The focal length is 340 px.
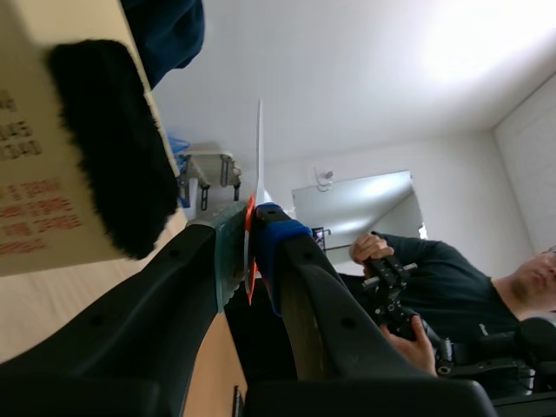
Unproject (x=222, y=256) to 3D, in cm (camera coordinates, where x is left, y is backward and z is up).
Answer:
(1.9, -10.5, -1.5)

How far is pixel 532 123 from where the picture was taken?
2.031m

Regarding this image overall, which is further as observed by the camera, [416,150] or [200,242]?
[416,150]

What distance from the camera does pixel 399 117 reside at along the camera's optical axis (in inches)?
83.23

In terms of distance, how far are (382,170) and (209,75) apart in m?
1.467

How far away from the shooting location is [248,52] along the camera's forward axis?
4.671ft

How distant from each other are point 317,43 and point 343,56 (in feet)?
0.537

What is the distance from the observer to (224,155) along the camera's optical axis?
206.5 cm

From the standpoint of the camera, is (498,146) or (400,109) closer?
(400,109)

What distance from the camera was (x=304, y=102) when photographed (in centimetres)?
183.3

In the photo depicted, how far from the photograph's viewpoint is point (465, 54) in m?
1.580

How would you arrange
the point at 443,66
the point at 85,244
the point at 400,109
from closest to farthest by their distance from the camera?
the point at 85,244
the point at 443,66
the point at 400,109

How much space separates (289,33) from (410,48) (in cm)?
56.6

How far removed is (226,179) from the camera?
228.4cm

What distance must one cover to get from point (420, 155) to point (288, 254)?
8.547 ft

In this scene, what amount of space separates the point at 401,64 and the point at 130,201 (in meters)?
1.727

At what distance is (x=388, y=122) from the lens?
7.049 ft

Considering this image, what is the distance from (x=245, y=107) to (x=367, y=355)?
185.3cm

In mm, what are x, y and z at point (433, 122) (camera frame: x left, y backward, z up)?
(-987, -2229, 551)

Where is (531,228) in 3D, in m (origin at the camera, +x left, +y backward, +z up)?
(-1.618, -2.190, -0.141)

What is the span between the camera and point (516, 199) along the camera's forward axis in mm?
2294

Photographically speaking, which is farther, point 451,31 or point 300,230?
point 451,31

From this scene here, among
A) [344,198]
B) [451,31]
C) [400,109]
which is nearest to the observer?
[451,31]
